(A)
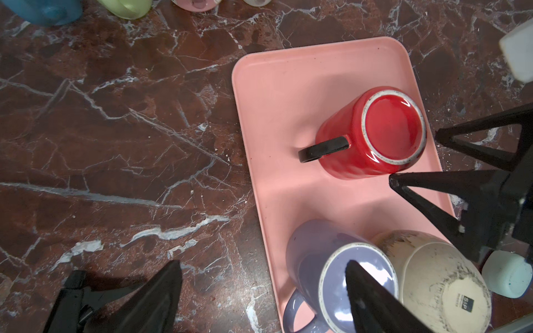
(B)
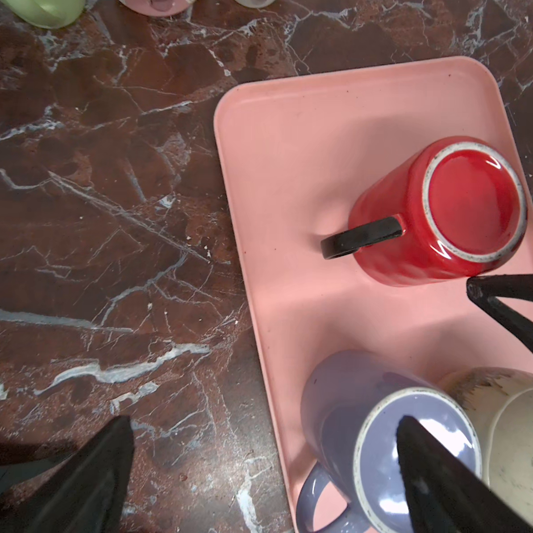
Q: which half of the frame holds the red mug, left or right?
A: right
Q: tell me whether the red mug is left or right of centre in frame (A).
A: right
